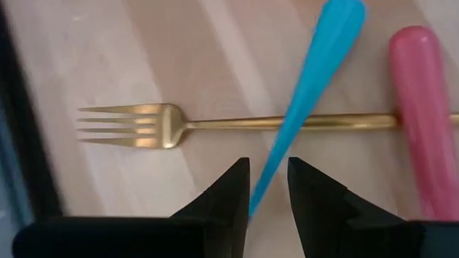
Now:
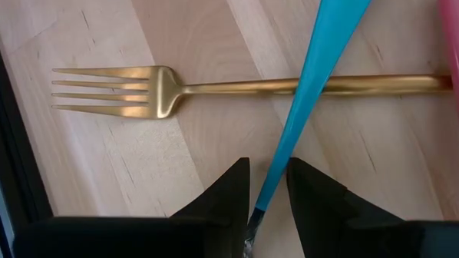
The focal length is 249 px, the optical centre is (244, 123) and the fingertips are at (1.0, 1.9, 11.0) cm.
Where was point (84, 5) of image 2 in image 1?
[102, 52]
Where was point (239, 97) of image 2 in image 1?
[234, 131]
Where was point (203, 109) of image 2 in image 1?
[204, 142]
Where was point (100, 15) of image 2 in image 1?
[116, 61]
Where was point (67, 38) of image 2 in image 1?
[87, 80]
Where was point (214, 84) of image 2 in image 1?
[213, 121]
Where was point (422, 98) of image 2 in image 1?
[382, 134]
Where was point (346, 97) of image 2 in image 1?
[322, 131]
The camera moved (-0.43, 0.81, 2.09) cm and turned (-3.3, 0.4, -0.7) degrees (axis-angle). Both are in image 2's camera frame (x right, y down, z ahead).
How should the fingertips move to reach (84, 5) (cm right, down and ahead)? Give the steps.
In image 1: (102, 52)
Lens distortion: small
Without the rotation = (102, 52) rotated by (3.3, -0.4, 0.7) degrees = (98, 34)
Parallax in y = 34 - 5 = 29 px
Pixels from centre = 34 - 123 = -89 px
Depth = (focal length × move down - pixels from centre × move ahead) / parallax = (249 × 0.81 - (-89) × 2.09) / 29 = (201.69 - (-186.01)) / 29 = 387.7 / 29 = 13.4 cm
Right of the camera = (x - centre x) × depth / focal length = (84 - 244) × 13.4 / 249 = -8.6 cm
Down from the camera = (y - centre y) × depth / focal length = (5 - 123) × 13.4 / 249 = -6.4 cm
From the fingertips = (right, down, depth) - fingertips = (-8.6, -6.4, 13.4) - (1.0, 1.9, 11.0) = (-9.6, -8.3, 2.4) cm
Would the fingertips close on that exact spot? no
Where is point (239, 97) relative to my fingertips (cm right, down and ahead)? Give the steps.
In image 1: (234, 131)
Lens distortion: small
Without the rotation = (234, 131) rotated by (3.3, -0.4, 0.7) degrees = (232, 117)
Parallax in y = 117 - 97 = 20 px
Pixels from centre = 117 - 123 = -6 px
Depth = (focal length × move down - pixels from centre × move ahead) / parallax = (249 × 0.81 - (-6) × 2.09) / 20 = (201.69 - (-12.54)) / 20 = 214.23 / 20 = 10.7 cm
Right of the camera = (x - centre x) × depth / focal length = (239 - 244) × 10.7 / 249 = -0.2 cm
Down from the camera = (y - centre y) × depth / focal length = (97 - 123) × 10.7 / 249 = -1.1 cm
From the fingertips = (right, down, depth) - fingertips = (-0.2, -1.1, 10.7) - (1.0, 1.9, 11.0) = (-1.2, -3.0, -0.3) cm
Would the fingertips close on that exact spot? no
